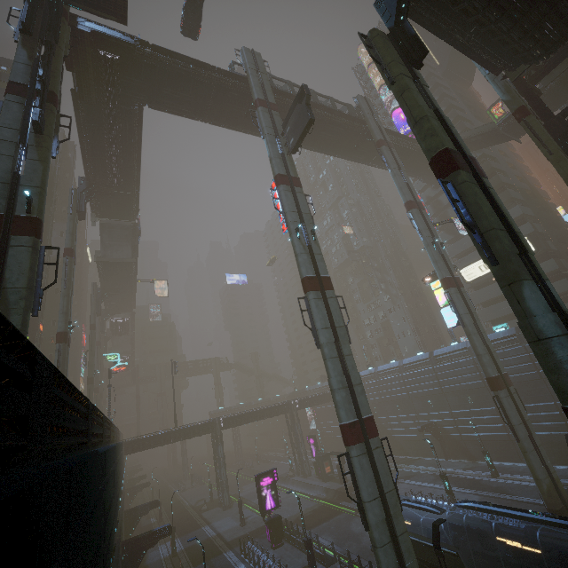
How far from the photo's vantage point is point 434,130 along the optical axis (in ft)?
36.0

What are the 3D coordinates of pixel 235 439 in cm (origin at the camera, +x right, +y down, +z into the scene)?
(-1299, 4182, 7625)

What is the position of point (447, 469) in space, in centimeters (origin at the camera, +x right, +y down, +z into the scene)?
(2054, 2321, 3562)

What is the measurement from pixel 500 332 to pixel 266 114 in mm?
35964

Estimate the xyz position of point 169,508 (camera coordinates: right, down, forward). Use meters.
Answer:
(-19.50, 38.02, 48.19)

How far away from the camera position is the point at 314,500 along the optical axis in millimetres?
38438

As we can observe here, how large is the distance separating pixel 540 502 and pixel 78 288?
8862 cm

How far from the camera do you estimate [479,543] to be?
1493cm

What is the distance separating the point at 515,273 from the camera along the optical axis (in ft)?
28.6

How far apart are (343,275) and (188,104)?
195 feet

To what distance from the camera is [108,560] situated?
8727mm

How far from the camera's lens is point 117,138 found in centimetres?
2964

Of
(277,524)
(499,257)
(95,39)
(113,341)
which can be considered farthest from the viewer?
(113,341)

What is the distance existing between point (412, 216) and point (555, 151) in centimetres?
1122

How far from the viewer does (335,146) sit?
124ft

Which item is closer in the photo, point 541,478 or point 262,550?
point 541,478

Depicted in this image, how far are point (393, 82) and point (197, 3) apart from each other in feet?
82.5

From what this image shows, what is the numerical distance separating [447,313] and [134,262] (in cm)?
4480

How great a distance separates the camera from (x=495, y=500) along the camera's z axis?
2544 cm

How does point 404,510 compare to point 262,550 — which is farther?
point 262,550

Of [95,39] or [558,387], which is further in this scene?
[95,39]

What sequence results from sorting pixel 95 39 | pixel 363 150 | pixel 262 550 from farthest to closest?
1. pixel 363 150
2. pixel 262 550
3. pixel 95 39

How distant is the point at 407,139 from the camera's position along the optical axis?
40500 millimetres
